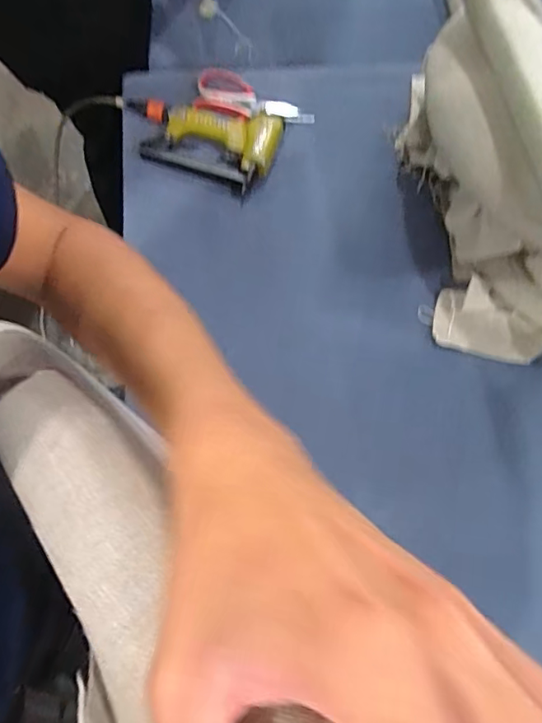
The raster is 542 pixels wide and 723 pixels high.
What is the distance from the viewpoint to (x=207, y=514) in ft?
0.57

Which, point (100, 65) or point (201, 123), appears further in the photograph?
point (100, 65)

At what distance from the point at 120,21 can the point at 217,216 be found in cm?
38.5

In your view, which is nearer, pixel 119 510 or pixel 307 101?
pixel 119 510

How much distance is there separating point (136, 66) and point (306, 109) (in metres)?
0.31

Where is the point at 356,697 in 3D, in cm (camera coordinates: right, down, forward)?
(1.8, 7.0, 11.3)

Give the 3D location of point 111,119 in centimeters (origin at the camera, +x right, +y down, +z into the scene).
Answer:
(-30.1, -45.6, 101.3)

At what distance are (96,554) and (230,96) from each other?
0.83m

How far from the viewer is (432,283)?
0.77 metres

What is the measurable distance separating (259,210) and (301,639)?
29.30 inches

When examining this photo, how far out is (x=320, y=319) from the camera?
785 mm

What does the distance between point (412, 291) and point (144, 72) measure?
588mm

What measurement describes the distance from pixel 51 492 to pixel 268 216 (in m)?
0.63

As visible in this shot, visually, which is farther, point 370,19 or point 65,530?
point 370,19

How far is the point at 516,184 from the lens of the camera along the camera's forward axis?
0.64 m

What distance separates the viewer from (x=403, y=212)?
0.81 m

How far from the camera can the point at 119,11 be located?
0.88m

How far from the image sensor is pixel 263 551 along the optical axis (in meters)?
0.15

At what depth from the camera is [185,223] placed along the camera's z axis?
83.8 cm

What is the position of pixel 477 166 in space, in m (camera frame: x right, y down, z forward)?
(0.255, -0.241, 0.663)

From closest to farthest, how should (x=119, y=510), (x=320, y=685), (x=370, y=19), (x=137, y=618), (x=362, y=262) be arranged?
(x=320, y=685), (x=137, y=618), (x=119, y=510), (x=362, y=262), (x=370, y=19)

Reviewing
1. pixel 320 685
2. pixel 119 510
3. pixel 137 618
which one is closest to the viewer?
pixel 320 685

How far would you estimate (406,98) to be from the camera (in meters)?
0.90
